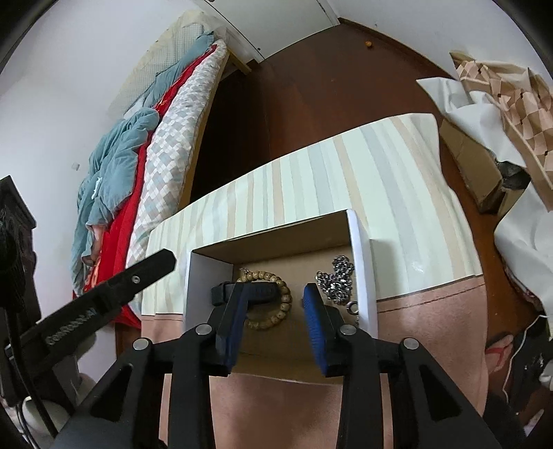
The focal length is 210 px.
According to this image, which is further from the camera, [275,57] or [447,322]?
[275,57]

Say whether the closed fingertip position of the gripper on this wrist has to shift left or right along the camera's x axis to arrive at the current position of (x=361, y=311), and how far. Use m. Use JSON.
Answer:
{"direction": "right", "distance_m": 0.051}

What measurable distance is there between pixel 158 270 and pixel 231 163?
1.14 metres

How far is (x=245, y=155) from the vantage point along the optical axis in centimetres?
111.8

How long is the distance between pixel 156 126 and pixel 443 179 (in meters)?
0.98

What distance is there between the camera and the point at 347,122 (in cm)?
81.5

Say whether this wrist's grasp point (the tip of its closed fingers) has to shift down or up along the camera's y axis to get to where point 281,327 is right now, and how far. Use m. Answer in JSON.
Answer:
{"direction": "down", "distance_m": 0.064}

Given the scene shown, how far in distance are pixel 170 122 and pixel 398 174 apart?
2.651 ft

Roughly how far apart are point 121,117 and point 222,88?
1.24 metres

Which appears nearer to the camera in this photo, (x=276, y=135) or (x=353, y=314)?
(x=353, y=314)

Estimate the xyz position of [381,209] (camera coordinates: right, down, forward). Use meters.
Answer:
(0.108, -0.026, 0.196)

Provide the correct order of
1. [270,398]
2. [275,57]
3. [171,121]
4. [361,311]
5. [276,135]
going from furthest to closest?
[275,57]
[276,135]
[171,121]
[270,398]
[361,311]

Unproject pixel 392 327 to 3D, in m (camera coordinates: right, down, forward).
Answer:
(0.104, 0.083, 0.155)

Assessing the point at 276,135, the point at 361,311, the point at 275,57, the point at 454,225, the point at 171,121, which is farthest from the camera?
the point at 275,57

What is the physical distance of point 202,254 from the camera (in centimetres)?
23.6

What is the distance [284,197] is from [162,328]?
1.044ft

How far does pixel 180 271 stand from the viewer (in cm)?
33.2

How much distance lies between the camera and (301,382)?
11.7 centimetres

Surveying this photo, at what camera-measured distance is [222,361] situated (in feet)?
0.22

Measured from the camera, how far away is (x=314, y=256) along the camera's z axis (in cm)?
22.0

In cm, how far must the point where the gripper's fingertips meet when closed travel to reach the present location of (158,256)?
8.5

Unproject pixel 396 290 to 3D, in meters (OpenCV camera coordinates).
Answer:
(0.109, 0.050, 0.165)

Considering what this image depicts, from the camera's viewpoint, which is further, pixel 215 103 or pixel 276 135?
pixel 215 103

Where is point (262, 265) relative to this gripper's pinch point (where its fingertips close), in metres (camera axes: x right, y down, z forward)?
(-0.016, 0.000, 0.124)

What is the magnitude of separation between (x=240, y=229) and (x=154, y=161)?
0.51m

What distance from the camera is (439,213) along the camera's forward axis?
0.522 ft

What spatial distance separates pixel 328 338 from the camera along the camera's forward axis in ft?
0.25
